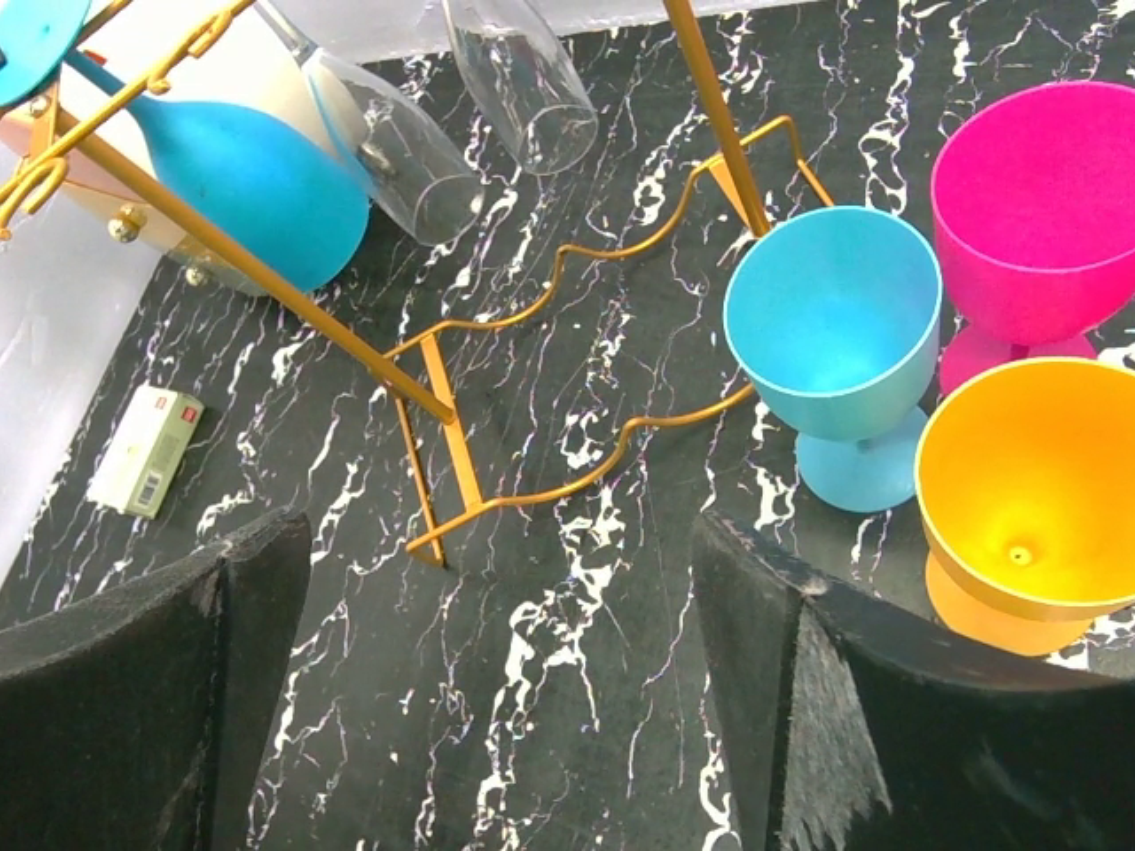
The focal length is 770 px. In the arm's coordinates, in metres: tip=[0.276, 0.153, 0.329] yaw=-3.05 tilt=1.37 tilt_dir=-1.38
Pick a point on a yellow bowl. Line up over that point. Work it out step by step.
Yellow bowl: pixel (1070, 465)
Where the gripper would land: (792, 711)
Error right in the image ≈ 0.135 m
Error up in the image ≈ 0.069 m
Image right, in the arm's axes = (cos(yaw), sin(yaw)) = (cos(-3.05), sin(-3.05)) = (-0.996, -0.091)
Image up, in the arm's axes = (-sin(yaw), cos(yaw)) = (0.091, -0.996)
Move = error right × image right + error up × image up = 0.135 × (-0.996, -0.091) + 0.069 × (0.091, -0.996) = (-0.128, -0.081) m
Target = tip + move = (0.276, 0.153) + (-0.128, -0.081) = (0.148, 0.072) m
Length of the move = √((-0.128)² + (-0.081)²) = 0.151 m
Lined up already (within 0.02 m)? 0.151 ≥ 0.02, so no
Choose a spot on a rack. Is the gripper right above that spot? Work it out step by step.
Rack: pixel (62, 133)
Where the gripper would land: (792, 711)
Error right in the image ≈ -0.176 m
Error up in the image ≈ 0.180 m
Image right, in the arm's axes = (cos(yaw), sin(yaw)) = (cos(-3.05), sin(-3.05)) = (-0.996, -0.091)
Image up, in the arm's axes = (-sin(yaw), cos(yaw)) = (0.091, -0.996)
Move = error right × image right + error up × image up = -0.176 × (-0.996, -0.091) + 0.180 × (0.091, -0.996) = (0.192, -0.163) m
Target = tip + move = (0.276, 0.153) + (0.192, -0.163) = (0.468, -0.010) m
Length of the move = √(0.192² + (-0.163)²) = 0.252 m
Lined up (within 0.02 m)? 0.252 ≥ 0.02, so no
